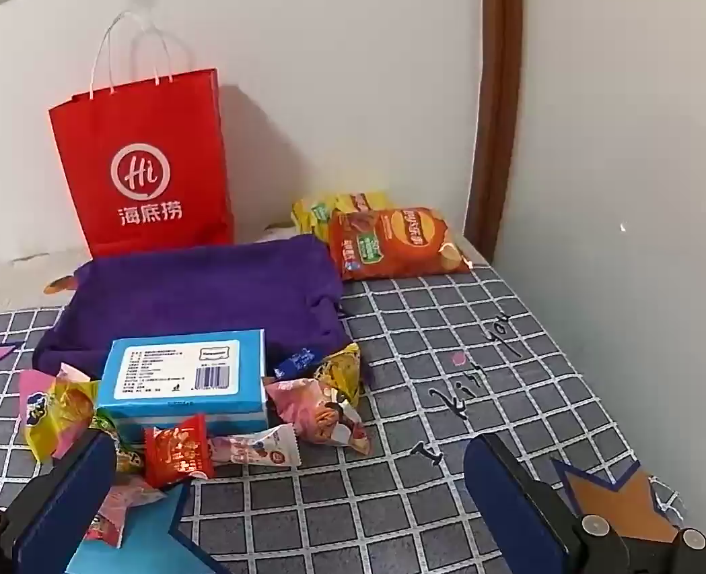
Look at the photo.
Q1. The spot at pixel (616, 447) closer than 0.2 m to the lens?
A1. Nope.

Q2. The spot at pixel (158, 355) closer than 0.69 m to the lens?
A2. Yep.

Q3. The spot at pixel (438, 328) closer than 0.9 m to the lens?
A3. Yep.

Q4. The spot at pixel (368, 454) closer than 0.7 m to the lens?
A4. Yep.

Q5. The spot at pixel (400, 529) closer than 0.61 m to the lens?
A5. Yep.

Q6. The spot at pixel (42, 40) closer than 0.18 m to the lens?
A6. Nope.

